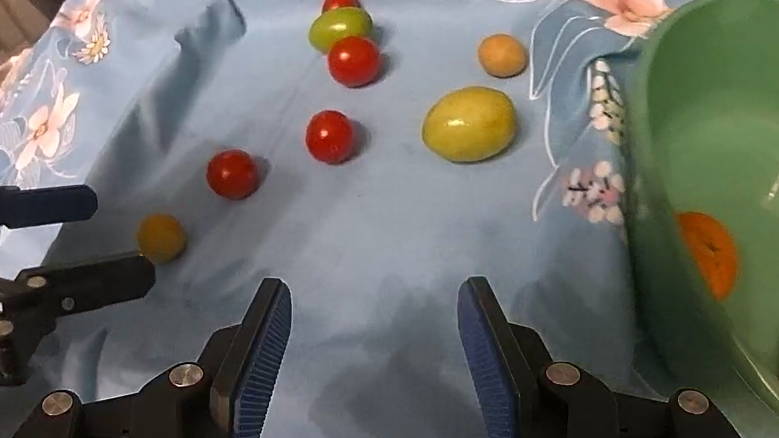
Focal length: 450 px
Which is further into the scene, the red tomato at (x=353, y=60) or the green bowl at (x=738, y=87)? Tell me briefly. The red tomato is further away.
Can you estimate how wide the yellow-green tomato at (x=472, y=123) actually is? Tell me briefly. Close to 0.046 m.
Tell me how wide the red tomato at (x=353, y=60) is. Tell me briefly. roughly 0.031 m
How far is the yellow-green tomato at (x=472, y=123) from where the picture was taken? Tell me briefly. Roughly 0.206 m from the viewpoint.
